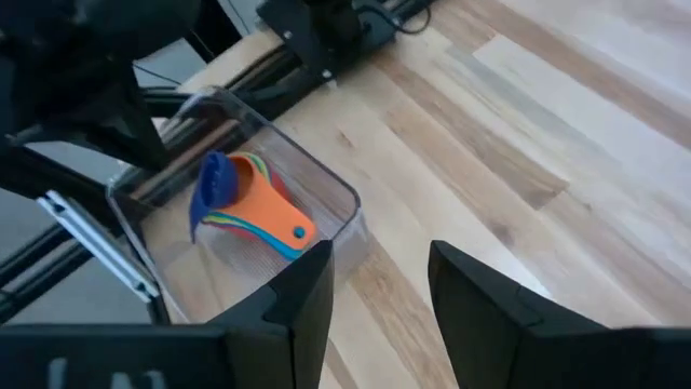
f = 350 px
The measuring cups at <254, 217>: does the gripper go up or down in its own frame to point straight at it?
down

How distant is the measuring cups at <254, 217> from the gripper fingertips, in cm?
23.0 cm

